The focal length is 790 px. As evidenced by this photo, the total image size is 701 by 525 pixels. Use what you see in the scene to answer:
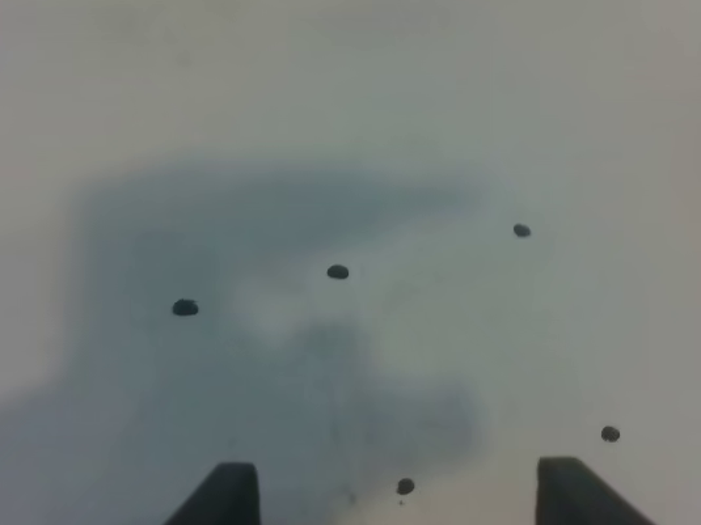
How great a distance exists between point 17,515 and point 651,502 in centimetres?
21.6

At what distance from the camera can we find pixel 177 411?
277 mm

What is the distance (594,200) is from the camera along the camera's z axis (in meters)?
0.33

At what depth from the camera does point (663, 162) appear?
1.116 ft

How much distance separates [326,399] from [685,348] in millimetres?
142

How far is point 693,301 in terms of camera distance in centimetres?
31.7

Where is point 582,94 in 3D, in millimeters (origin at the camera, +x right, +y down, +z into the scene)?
(101, -73, 349)

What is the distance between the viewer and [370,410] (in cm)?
28.5

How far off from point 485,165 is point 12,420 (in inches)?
7.92

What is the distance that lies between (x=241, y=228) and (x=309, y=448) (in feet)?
0.29

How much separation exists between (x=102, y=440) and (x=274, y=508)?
0.06 metres

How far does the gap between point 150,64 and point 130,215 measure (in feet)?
0.22

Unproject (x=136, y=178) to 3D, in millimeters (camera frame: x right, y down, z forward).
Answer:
(-82, -32, 309)

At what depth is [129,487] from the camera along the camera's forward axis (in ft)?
0.87

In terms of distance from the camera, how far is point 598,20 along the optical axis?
1.200 feet

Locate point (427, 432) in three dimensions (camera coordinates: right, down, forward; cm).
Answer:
(2.8, 6.1, 28.4)

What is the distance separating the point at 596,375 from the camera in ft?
0.98

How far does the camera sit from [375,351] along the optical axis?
29.4cm
